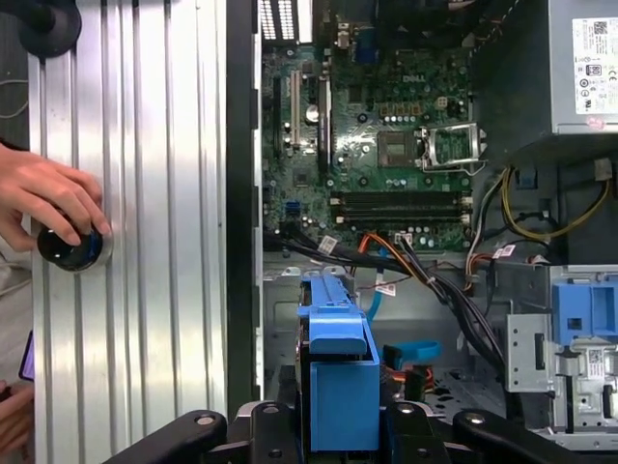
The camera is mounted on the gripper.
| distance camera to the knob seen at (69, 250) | 16 inches |
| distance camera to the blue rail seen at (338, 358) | 5 inches |
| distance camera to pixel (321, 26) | 16 inches |
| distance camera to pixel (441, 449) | 4 inches |
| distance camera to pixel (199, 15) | 19 inches |
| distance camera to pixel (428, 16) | 14 inches |
